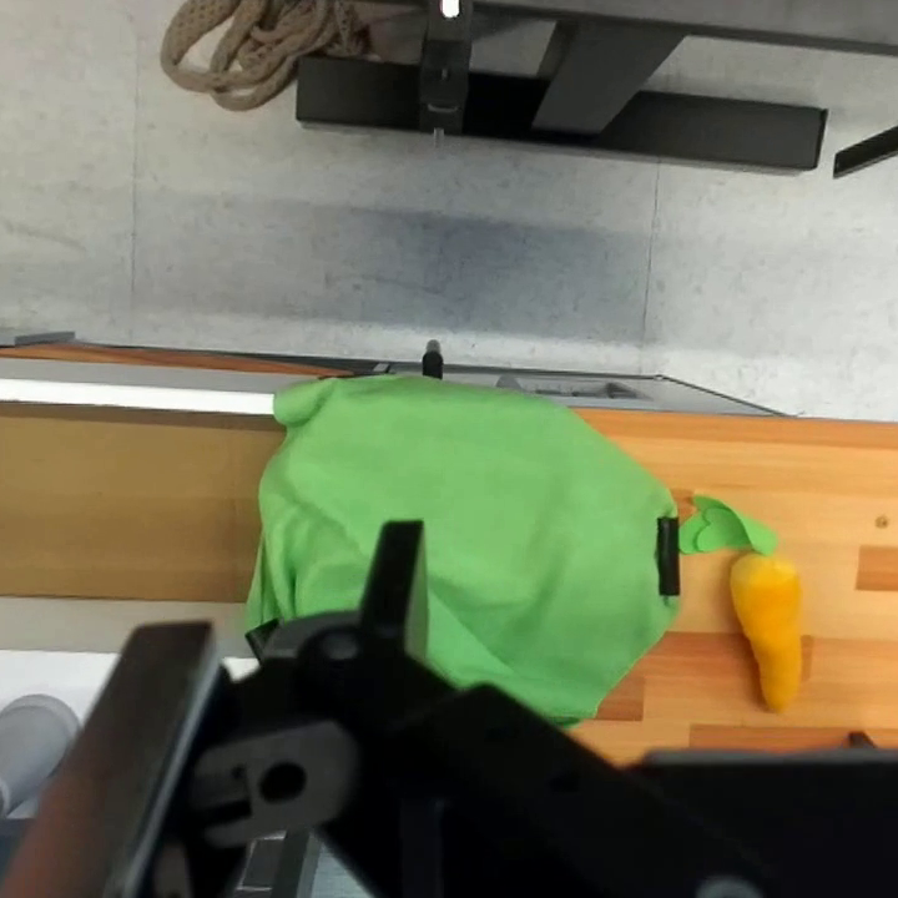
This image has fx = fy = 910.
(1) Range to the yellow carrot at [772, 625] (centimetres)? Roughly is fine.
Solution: 54 centimetres.
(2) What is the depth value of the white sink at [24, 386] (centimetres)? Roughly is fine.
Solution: 55 centimetres.
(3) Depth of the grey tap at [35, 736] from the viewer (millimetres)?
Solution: 543 millimetres.
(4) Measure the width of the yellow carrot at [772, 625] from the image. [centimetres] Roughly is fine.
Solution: 4 centimetres.
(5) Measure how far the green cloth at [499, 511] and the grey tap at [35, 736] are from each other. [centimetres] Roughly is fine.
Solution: 31 centimetres.
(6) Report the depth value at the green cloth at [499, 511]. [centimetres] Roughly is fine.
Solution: 56 centimetres.
